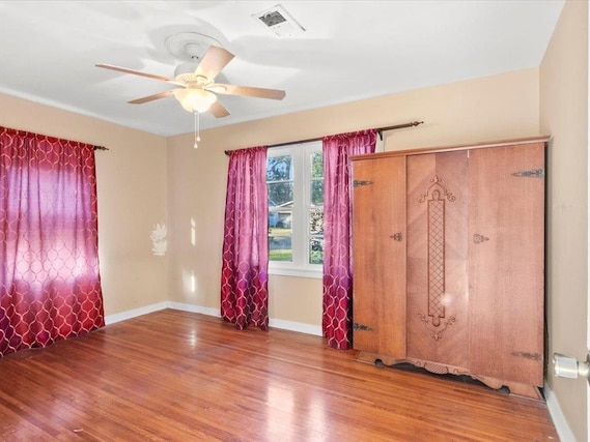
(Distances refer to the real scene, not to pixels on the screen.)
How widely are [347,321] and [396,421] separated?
124 cm

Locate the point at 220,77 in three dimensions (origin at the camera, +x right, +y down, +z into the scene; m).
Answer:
(-0.67, -1.29, 2.86)

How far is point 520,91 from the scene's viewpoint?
2.86 m

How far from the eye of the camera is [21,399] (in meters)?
2.30

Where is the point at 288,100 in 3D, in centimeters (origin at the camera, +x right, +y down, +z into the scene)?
(-7, -131, 353)

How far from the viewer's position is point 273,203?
13.4 ft

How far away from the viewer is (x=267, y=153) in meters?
3.94

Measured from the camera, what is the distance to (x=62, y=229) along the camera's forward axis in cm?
345

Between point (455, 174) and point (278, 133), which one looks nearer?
point (455, 174)

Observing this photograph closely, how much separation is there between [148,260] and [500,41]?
4602mm

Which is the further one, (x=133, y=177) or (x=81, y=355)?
(x=133, y=177)

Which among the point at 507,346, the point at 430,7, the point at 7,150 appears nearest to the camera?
the point at 430,7

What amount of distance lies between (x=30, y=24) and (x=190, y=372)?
2.84 metres

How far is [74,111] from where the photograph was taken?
3640 millimetres

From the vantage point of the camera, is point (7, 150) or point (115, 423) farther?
point (7, 150)

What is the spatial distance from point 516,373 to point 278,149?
3112 mm

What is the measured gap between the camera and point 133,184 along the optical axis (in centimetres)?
438

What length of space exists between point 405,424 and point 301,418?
0.67 m

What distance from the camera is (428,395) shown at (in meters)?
2.45

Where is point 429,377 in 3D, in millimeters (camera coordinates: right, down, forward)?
(1110, 1295, 2733)

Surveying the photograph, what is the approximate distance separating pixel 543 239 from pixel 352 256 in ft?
5.07

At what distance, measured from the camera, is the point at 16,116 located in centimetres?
318

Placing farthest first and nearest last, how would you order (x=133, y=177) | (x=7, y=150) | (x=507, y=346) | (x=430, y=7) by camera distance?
(x=133, y=177) > (x=7, y=150) > (x=507, y=346) > (x=430, y=7)
